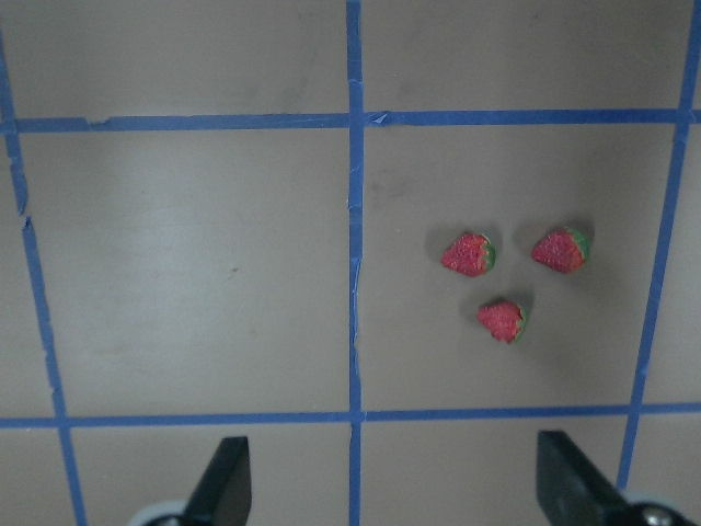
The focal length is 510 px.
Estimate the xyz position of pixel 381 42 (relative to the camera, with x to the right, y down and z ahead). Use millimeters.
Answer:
(20, -151, 345)

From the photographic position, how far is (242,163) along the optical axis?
365mm

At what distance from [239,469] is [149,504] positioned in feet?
1.247

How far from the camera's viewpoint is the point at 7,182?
36.5 cm

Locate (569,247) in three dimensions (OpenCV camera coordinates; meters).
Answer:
(0.153, -0.012, 0.359)

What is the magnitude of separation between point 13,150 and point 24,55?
0.216 feet

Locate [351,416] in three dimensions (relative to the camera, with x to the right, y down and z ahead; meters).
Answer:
(-0.001, 0.127, 0.424)

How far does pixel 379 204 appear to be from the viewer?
376mm

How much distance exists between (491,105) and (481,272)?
4.63 inches

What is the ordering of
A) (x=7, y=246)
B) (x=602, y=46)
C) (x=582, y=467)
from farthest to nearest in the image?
(x=7, y=246), (x=602, y=46), (x=582, y=467)

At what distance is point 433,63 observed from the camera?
0.349 m

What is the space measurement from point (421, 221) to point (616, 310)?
0.174m

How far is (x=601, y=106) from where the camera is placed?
0.360 m

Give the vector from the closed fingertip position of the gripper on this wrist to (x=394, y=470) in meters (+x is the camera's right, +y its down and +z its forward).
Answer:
(0.025, 0.120, 0.279)

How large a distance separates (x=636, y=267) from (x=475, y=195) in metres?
0.141

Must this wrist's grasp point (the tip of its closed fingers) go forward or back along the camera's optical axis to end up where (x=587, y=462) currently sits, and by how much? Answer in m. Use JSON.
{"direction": "back", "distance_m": 0.034}

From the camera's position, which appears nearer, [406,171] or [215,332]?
[406,171]

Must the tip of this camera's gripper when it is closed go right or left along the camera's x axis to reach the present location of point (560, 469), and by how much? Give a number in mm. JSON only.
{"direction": "right", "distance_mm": 41}

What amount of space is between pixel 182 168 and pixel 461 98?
0.204 m

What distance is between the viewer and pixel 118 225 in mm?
375

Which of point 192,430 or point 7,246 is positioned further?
point 192,430

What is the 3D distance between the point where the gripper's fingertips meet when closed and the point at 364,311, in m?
0.240

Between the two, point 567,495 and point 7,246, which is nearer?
point 567,495

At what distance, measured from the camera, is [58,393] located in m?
0.412

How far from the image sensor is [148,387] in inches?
16.24

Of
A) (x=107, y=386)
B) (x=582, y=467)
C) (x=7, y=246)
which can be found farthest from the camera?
(x=107, y=386)

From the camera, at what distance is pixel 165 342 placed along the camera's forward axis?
0.402 metres
